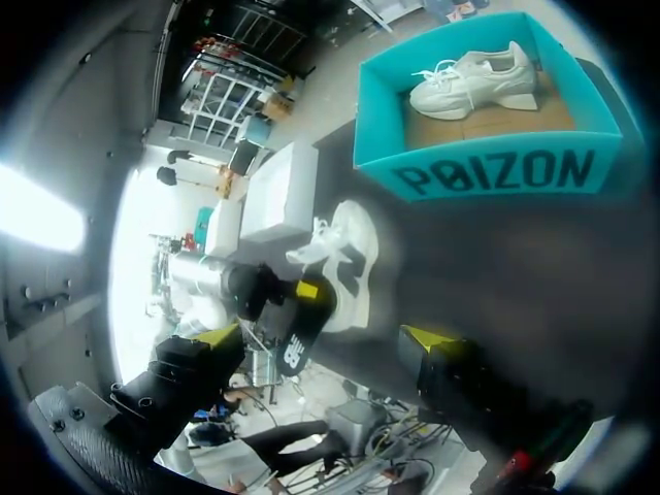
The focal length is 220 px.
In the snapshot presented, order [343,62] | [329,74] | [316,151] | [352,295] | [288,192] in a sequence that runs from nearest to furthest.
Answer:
1. [352,295]
2. [288,192]
3. [316,151]
4. [343,62]
5. [329,74]

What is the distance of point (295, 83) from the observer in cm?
267.2

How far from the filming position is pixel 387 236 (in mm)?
439

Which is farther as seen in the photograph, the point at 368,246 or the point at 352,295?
the point at 368,246

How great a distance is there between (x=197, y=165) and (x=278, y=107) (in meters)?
2.487

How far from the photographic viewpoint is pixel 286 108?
2.767 metres

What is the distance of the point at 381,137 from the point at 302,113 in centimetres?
271.7

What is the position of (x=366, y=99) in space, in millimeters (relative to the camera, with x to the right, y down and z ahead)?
(82, -284, 339)

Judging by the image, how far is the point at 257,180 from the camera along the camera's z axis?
83.8cm

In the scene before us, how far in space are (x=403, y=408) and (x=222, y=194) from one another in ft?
15.815

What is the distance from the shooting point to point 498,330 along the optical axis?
0.777 feet

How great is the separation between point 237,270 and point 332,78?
2.772 m

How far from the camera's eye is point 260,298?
0.425 meters

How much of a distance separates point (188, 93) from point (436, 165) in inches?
193.13

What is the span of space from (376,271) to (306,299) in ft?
0.513

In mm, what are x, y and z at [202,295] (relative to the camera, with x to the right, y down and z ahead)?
(-289, 112, 457)

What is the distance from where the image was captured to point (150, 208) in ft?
10.850

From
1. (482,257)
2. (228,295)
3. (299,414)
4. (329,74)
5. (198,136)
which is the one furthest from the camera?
(198,136)

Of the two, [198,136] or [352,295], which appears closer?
[352,295]

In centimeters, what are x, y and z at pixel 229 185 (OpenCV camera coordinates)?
(-212.2, -143.4, 445.1)

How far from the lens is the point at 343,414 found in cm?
97.1

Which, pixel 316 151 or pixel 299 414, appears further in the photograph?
pixel 299 414

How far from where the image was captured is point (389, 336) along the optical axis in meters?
0.395
